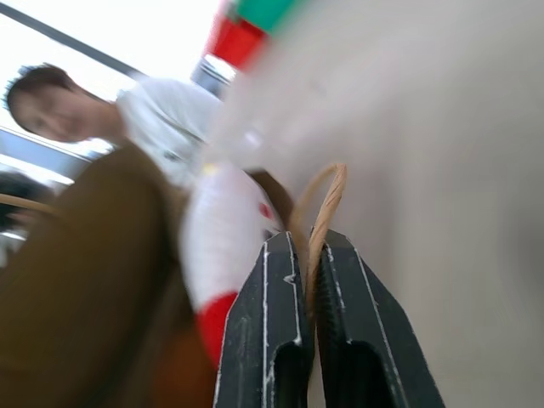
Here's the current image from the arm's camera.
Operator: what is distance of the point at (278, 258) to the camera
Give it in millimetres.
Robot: Roughly 73 millimetres from the viewpoint.
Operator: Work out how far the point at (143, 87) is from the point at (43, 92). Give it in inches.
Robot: Roughly 9.9 inches in a straight line.
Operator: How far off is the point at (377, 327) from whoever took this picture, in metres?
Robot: Approximately 0.060 metres.
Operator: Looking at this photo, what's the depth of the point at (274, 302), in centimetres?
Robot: It's roughly 6.3 centimetres from the lens.
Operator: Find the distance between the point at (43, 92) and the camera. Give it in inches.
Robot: About 34.4 inches.
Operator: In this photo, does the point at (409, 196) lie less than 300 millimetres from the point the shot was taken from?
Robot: Yes
